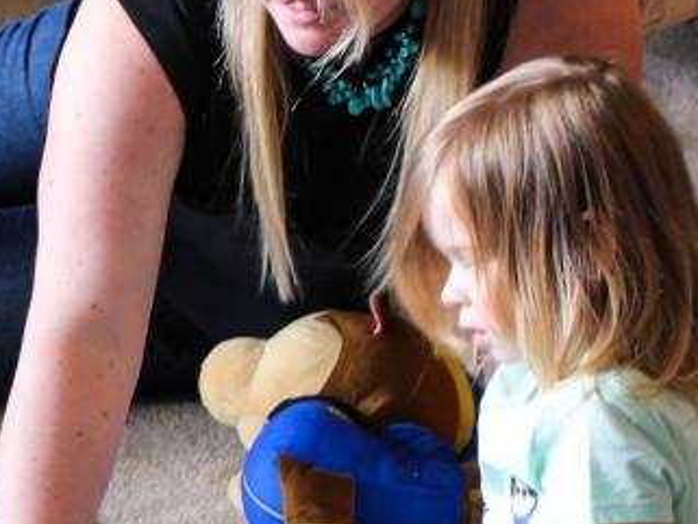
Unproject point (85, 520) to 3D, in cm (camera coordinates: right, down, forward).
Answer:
(-15, 15, 134)

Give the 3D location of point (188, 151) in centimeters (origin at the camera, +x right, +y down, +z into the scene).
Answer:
(-12, -8, 173)

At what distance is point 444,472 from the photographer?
1.81m

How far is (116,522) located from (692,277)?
2.38 feet

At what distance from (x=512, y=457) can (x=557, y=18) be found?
366 mm

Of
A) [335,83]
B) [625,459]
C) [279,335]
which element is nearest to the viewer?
[625,459]

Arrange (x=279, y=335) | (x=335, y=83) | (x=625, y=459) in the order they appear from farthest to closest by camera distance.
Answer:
(x=279, y=335), (x=335, y=83), (x=625, y=459)

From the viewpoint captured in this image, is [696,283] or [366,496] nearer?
[696,283]

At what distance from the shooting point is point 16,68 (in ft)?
6.49

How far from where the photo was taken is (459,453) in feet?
6.28

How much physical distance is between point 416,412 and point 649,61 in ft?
3.30

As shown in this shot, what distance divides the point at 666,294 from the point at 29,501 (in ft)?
1.19

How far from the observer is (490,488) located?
139 cm

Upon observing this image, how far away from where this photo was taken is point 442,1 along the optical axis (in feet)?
4.93

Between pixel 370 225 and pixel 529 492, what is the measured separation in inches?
21.0

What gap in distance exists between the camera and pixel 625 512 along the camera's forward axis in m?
1.25

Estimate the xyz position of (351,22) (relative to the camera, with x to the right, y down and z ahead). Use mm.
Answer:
(1, -140, 1405)

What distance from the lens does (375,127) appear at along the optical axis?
169 cm

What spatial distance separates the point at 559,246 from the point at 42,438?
31 centimetres

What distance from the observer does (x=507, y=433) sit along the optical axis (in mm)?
1325

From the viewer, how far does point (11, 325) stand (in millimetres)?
1992
